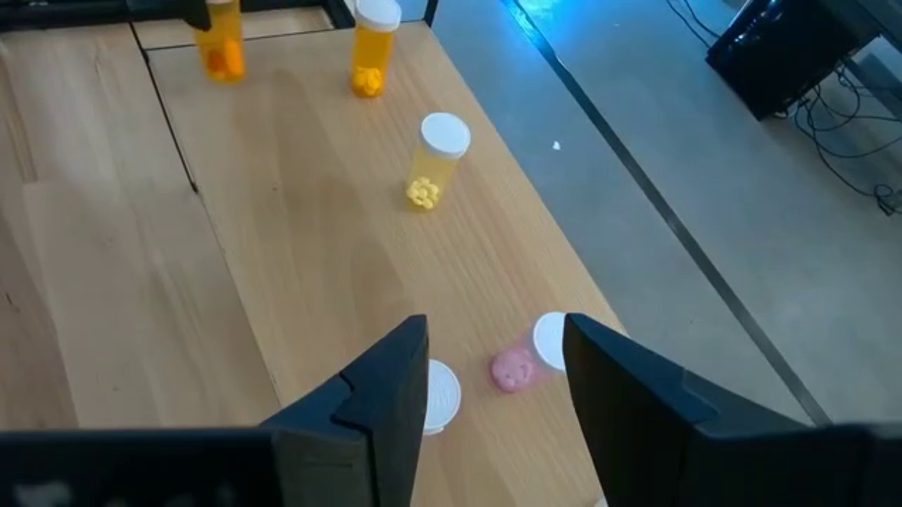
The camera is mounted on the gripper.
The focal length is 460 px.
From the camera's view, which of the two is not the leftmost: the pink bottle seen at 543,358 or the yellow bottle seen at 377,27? The pink bottle
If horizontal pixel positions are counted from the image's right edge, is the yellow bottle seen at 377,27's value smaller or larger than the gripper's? Larger
